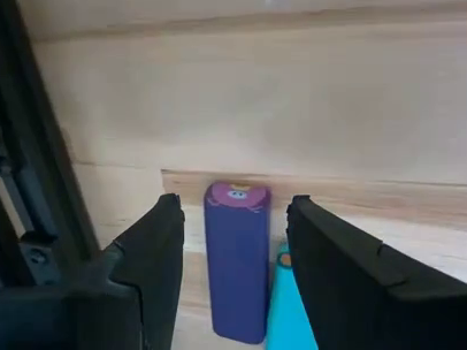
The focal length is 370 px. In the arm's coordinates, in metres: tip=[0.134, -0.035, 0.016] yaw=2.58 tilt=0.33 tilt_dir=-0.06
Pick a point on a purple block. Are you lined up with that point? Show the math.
Purple block: at (236, 202)
Spot straight below the gripper: (256, 155)
Error right in the picture ≈ -0.005 m
Error up in the picture ≈ -0.015 m
Picture right, in the arm's axes = (cos(yaw), sin(yaw)) = (cos(2.58), sin(2.58)) = (-0.846, 0.533)
Picture up, in the arm's axes = (-sin(yaw), cos(yaw)) = (-0.533, -0.846)
Move = error right × picture right + error up × picture up = -0.005 × (-0.846, 0.533) + (-0.015) × (-0.533, -0.846) = (0.012, 0.010) m
Target = tip + move = (0.134, -0.035) + (0.012, 0.010) = (0.146, -0.025) m
Distance to move = √(0.012² + 0.010²) = 0.016 m
Lined up (within 0.02 m)? 0.016 < 0.02, so yes
